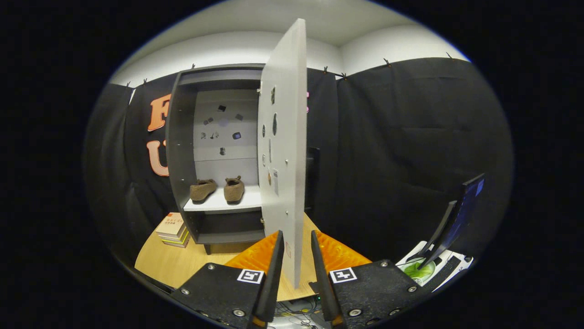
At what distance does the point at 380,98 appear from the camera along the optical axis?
36.96 inches

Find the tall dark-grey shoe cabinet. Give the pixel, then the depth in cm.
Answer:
(182, 151), 53.4 cm

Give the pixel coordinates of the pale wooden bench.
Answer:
(168,267)

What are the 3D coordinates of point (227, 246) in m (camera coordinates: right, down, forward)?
(-0.375, 0.474, 0.653)

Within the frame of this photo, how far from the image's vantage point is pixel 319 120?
129.9 cm

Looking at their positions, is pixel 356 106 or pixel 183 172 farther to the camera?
pixel 356 106

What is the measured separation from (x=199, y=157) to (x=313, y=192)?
1031 millimetres

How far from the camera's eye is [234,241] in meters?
0.592

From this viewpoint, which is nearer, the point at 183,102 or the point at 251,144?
the point at 183,102

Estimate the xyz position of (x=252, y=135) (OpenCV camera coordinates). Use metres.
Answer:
(-0.242, -0.217, 0.774)

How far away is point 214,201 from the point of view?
580mm

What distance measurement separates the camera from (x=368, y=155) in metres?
1.102

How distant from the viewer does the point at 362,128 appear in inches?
44.21

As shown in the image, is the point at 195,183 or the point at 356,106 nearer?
the point at 195,183

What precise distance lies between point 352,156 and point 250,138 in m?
0.892

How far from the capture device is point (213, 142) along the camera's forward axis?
0.702 meters

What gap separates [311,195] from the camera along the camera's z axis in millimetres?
1387

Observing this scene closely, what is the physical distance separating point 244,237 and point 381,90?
1.499 metres

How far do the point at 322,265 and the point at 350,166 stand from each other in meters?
1.293
